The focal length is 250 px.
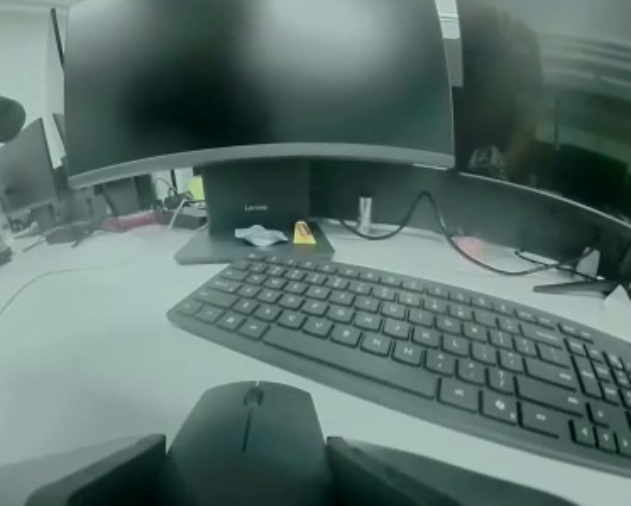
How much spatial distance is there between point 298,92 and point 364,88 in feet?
0.270

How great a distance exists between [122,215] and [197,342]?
68.1 centimetres

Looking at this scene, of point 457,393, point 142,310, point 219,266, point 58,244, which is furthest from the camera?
point 58,244

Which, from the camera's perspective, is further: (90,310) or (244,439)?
(90,310)

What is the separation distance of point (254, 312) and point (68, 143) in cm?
38.1

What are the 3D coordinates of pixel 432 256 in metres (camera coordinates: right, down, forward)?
(0.169, 0.001, 0.377)

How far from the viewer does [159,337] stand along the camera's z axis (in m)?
0.156

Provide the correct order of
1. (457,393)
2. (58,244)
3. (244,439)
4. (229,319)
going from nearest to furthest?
(244,439)
(457,393)
(229,319)
(58,244)

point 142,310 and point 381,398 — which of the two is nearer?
point 381,398

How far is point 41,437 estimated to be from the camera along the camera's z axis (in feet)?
0.195

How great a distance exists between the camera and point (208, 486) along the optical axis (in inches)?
2.32

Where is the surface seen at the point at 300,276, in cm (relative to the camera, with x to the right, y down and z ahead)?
(-1.3, 2.0, 22.2)

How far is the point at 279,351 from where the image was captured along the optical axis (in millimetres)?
144

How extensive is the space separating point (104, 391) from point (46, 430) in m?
0.042

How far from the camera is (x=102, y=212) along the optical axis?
0.709 m

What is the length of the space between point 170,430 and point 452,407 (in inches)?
5.65

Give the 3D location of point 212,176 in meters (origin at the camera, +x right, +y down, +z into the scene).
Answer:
(-0.158, -0.128, 0.389)

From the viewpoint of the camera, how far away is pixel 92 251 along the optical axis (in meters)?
0.369

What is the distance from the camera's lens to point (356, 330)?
16.1 cm

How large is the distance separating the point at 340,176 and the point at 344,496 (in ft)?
1.526

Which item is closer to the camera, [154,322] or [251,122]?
[154,322]

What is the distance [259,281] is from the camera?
0.699 feet

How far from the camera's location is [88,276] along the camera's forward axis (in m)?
0.257
